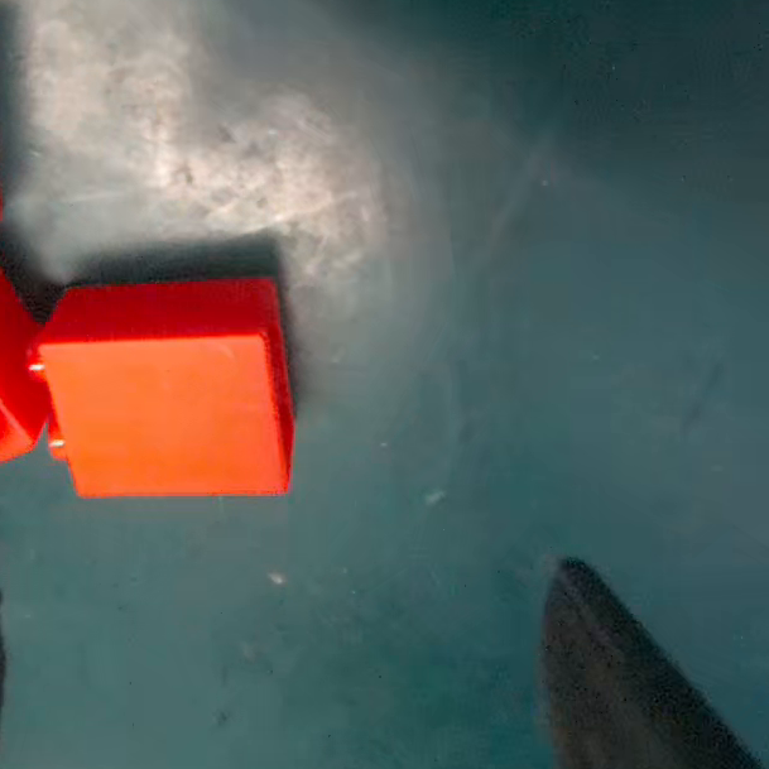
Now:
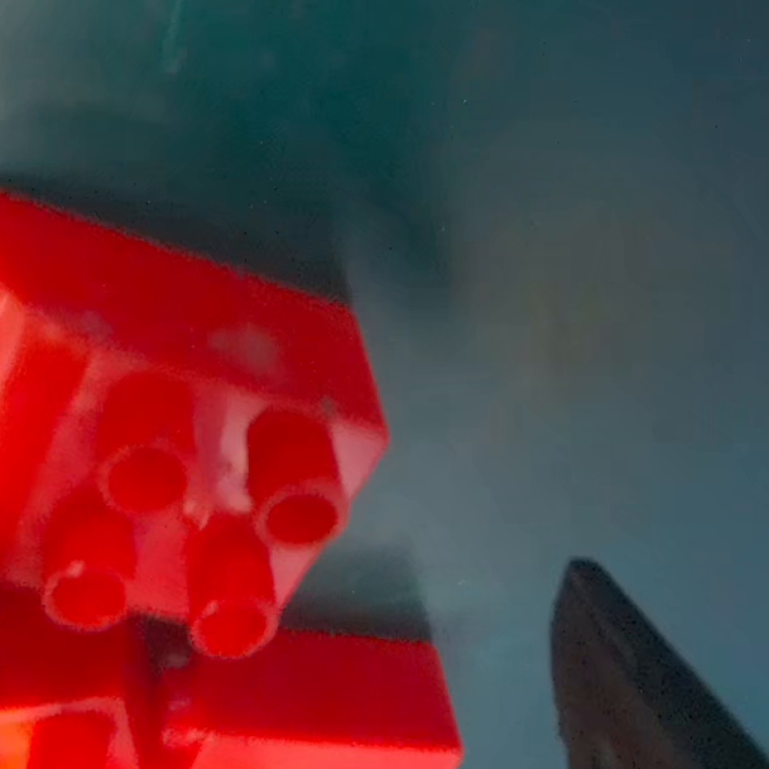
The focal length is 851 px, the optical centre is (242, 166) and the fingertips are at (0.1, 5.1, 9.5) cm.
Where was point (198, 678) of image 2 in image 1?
[46, 324]
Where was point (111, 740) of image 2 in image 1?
out of view
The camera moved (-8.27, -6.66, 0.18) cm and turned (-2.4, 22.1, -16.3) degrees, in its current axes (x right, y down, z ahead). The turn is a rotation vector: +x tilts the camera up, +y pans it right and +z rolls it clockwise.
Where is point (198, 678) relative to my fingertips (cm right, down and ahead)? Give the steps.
Match in image 1: (46, 324)
Lens distortion: small
With the camera's turn undone = (46, 324) rotated by (2.4, -22.1, 16.3) degrees = (-390, 189)
Shift in x = -390 − 198 = -588 px
Pixels from centre = -390 − 242 = -632 px
Depth = (focal length × move right − pixels from centre × move ahead) ÷ shift = (851 × (-8.27) − (-632) × 0.18) ÷ (-588) = (-7037.77 − (-113.76)) ÷ (-588) = -6924.01 ÷ (-588) = 11.8 cm
Right of the camera ≈ -0.6 cm
Down from the camera ≈ 6.6 cm
Offset = (right, down, depth) − fingertips = (-0.6, 6.6, 11.8) − (0.1, 5.1, 9.5) = (-0.7, 1.5, 2.3) cm
Would the fingertips close on that exact spot? no
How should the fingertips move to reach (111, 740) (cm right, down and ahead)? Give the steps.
Match in image 1: out of view, so can't triangulate
Estimated depth ≈ 10.4 cm
Right of the camera ≈ -1.6 cm
Down from the camera ≈ 6.6 cm
Offset = (right, down, depth) − fingertips = (-1.6, 6.6, 10.4) − (0.1, 5.1, 9.5) = (-1.7, 1.5, 0.9) cm
Would the fingertips close on that exact spot? maybe
